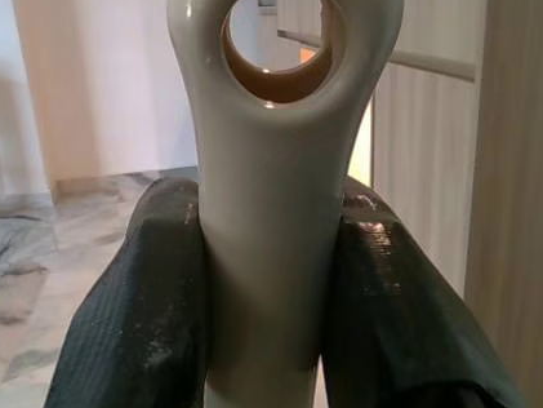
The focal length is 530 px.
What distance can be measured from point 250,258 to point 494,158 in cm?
75.5

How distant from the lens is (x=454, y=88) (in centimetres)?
76.9

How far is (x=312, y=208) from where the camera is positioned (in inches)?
2.77

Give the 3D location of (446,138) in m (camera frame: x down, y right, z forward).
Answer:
(-0.099, 0.262, 0.805)

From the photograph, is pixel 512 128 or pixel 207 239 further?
pixel 512 128

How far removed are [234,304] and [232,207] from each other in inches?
0.55

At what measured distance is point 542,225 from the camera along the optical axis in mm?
803

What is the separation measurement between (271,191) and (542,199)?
821 mm

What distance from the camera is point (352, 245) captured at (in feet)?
0.255

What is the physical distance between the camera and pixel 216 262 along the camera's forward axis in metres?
0.070

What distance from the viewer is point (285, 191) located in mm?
67

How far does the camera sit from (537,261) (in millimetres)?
820

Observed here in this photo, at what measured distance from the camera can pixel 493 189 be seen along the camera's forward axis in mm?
769

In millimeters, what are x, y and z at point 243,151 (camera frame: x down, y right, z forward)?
(-7, -4, 66)

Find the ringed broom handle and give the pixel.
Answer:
[281,122]

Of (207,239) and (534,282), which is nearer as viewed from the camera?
(207,239)

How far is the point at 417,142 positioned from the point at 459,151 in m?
0.124
